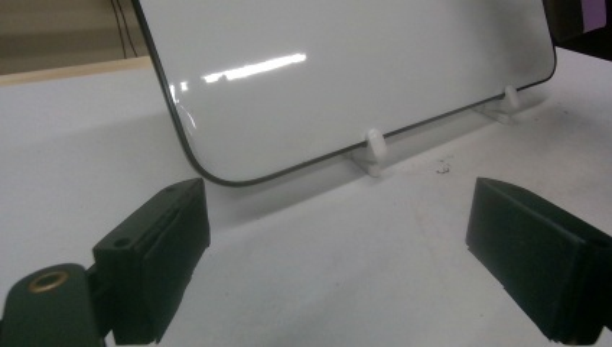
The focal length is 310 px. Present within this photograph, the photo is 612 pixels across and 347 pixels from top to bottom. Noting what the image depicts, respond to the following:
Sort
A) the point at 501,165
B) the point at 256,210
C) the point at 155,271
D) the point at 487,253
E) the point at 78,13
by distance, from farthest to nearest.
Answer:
the point at 78,13, the point at 501,165, the point at 256,210, the point at 487,253, the point at 155,271

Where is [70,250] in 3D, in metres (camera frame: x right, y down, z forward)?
(-0.135, 0.044, 0.177)

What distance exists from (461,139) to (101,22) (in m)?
1.430

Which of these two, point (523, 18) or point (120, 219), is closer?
point (120, 219)

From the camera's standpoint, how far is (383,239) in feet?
0.639

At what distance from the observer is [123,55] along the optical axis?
4.291 feet

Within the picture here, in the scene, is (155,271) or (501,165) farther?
(501,165)

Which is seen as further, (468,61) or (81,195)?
(468,61)

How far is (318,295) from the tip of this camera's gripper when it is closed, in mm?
77

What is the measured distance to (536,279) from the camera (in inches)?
2.81

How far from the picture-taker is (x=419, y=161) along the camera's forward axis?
10.08 inches

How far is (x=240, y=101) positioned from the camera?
0.617 ft

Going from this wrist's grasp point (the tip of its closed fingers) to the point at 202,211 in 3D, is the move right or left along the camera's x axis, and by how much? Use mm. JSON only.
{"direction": "left", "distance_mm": 40}

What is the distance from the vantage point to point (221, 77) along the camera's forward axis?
18.4 cm

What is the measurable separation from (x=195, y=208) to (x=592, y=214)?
0.268 meters

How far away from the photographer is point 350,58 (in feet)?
0.726

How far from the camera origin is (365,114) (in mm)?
226

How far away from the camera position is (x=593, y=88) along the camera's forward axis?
38.3 centimetres

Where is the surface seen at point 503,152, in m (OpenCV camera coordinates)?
(0.171, -0.018, 0.271)

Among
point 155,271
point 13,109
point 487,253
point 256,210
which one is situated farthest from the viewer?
point 13,109

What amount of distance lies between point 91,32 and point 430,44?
1.404m

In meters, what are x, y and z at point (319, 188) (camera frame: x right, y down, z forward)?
(0.010, 0.011, 0.226)

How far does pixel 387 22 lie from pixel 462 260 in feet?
0.582

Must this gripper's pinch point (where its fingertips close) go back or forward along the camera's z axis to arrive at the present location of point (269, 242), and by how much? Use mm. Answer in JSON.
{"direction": "forward", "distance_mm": 75}

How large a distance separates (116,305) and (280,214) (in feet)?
0.475

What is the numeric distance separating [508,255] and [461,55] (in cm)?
24.3

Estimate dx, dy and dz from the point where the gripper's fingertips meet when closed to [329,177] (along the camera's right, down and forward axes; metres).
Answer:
(0.008, -0.005, 0.122)
